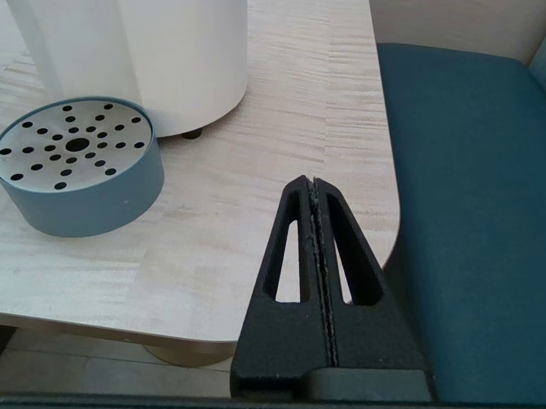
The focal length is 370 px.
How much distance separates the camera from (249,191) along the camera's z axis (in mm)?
322

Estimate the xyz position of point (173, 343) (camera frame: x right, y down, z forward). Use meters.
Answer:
(-0.064, 0.088, 0.235)

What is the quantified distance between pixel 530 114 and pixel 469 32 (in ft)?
1.564

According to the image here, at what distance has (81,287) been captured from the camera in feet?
0.829

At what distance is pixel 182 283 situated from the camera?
257mm

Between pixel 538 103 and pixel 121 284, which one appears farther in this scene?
pixel 538 103

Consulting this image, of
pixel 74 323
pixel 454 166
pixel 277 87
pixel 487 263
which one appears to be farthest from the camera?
pixel 454 166

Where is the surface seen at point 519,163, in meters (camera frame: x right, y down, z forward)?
(0.534, -0.089, 0.795)

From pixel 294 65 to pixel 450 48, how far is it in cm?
106.9

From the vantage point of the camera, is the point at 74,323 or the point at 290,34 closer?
the point at 74,323

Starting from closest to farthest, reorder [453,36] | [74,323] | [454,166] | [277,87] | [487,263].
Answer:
[74,323], [277,87], [487,263], [454,166], [453,36]

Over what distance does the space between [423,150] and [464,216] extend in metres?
0.199

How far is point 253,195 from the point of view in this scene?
318 millimetres

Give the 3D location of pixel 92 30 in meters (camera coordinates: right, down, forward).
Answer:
(-0.137, -0.132, 0.281)

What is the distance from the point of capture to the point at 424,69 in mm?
1079

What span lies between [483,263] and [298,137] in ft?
1.410

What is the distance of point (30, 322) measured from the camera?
0.242 m

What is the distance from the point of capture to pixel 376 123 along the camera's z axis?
39.6cm

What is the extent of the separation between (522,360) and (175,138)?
53.5 centimetres

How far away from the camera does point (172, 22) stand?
0.284 m

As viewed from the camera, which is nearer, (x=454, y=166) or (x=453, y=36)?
(x=454, y=166)

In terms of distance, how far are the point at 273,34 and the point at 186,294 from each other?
436 mm

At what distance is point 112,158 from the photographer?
280 millimetres
